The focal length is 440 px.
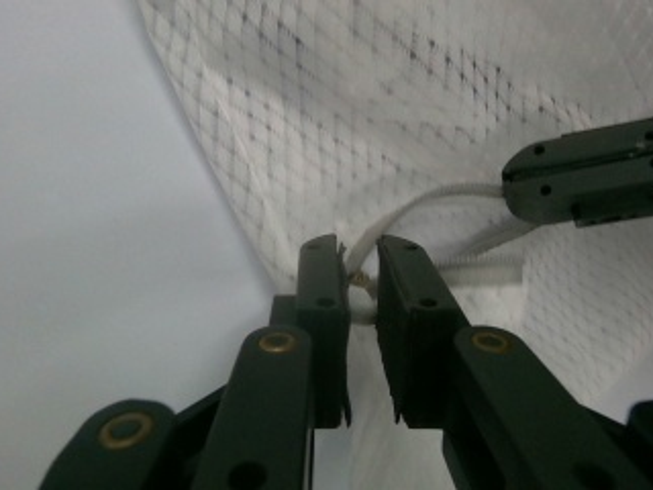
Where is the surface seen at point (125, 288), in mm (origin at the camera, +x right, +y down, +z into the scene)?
(-58, 13, 127)

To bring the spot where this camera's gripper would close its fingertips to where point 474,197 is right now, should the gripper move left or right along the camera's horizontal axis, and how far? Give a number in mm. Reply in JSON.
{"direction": "right", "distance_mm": 49}

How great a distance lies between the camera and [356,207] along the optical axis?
0.145 meters

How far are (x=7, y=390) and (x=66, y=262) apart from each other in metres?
0.036

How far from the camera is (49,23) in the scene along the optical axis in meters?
0.131

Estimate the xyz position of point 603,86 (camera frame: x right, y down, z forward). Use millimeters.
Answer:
(128, -73, 207)

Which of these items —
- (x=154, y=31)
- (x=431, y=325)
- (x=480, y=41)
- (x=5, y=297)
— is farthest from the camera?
(x=480, y=41)

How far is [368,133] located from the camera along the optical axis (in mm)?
155

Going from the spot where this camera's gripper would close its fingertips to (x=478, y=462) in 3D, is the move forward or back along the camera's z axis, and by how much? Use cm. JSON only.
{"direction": "back", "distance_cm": 4.9}

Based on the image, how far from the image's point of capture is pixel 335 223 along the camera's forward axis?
0.461 ft

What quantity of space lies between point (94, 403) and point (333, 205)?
89 millimetres

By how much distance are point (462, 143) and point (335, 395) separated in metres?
0.124

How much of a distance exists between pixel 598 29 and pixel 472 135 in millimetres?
92

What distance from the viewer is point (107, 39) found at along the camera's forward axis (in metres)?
0.137

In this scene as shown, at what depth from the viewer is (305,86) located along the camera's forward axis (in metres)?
0.150

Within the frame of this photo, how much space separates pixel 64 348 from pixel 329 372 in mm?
82

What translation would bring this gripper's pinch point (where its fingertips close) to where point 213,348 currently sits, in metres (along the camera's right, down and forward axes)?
(-0.041, 0.024, 0.020)

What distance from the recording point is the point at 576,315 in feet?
0.614

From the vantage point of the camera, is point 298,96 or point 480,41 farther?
point 480,41

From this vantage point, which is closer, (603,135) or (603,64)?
(603,135)

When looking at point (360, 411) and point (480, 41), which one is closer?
point (360, 411)

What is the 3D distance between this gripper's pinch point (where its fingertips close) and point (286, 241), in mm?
30

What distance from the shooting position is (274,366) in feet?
0.210

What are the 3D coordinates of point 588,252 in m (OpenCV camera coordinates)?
(0.113, 0.003, 0.193)

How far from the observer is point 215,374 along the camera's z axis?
13.2 cm

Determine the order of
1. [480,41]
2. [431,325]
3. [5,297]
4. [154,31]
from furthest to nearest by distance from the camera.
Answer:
[480,41]
[154,31]
[5,297]
[431,325]

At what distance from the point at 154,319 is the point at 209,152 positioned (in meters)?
0.055
